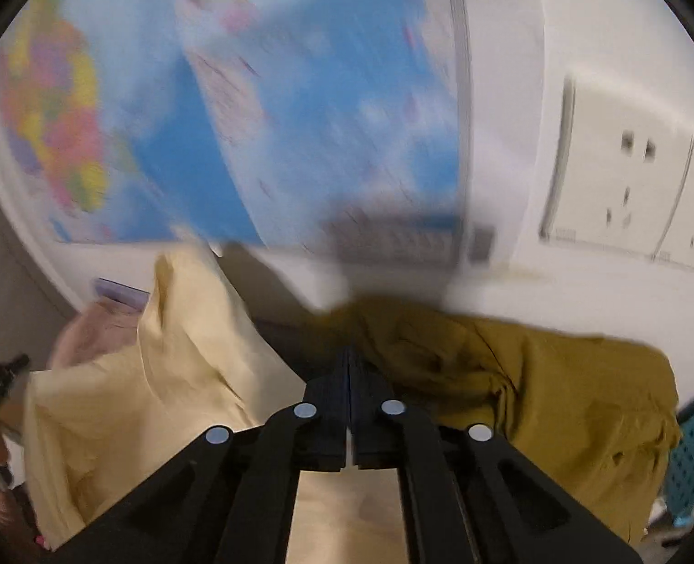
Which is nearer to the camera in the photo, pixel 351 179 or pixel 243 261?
pixel 351 179

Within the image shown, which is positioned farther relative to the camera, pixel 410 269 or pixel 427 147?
pixel 410 269

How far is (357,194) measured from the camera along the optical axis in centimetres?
13.2

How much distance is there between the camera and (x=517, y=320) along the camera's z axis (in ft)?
0.51

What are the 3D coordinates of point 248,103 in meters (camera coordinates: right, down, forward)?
(-0.046, -0.085, 0.108)

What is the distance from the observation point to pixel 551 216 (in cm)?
10.2

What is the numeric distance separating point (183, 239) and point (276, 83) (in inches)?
6.54

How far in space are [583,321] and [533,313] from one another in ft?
0.14

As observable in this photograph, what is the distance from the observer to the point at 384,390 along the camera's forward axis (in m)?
0.09

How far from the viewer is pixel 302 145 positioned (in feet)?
0.39

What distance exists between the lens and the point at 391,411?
0.248 ft

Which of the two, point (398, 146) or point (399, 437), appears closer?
point (399, 437)

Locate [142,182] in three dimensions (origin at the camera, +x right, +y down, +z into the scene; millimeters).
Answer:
(-164, -80, 172)

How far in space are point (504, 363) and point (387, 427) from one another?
4.41 inches

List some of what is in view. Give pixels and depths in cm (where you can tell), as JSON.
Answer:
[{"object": "pale socket panel", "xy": [626, 171]}, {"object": "teal perforated basket", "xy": [690, 463]}, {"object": "mustard garment", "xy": [549, 390], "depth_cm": 13.1}, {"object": "cream garment", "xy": [161, 376]}]

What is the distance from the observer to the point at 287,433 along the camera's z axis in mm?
66

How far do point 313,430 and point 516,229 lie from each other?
0.393ft

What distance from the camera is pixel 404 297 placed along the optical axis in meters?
0.18
